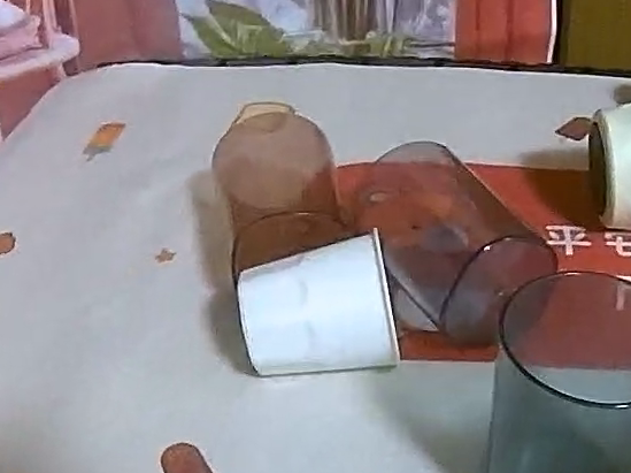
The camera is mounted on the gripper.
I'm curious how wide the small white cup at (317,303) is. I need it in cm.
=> 6.8 cm.
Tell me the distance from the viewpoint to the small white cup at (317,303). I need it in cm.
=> 37.2 cm.
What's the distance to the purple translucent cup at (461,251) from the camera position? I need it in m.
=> 0.383 m.
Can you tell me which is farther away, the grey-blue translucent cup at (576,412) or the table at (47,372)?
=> The table.
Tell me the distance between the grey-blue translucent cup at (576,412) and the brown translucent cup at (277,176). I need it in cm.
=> 22.0 cm.
